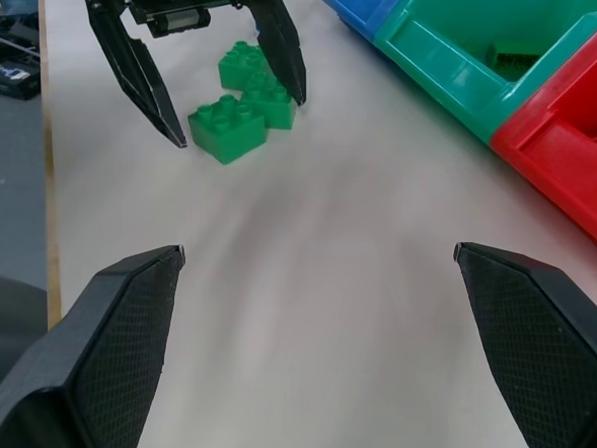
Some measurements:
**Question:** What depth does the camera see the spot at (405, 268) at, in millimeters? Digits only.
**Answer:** 176

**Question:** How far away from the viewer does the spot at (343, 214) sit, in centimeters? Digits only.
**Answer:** 20

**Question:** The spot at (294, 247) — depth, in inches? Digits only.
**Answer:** 7

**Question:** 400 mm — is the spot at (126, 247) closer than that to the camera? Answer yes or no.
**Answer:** Yes.

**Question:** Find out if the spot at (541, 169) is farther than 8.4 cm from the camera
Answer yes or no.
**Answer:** Yes.

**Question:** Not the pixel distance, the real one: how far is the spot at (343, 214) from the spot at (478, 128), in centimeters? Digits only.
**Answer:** 8

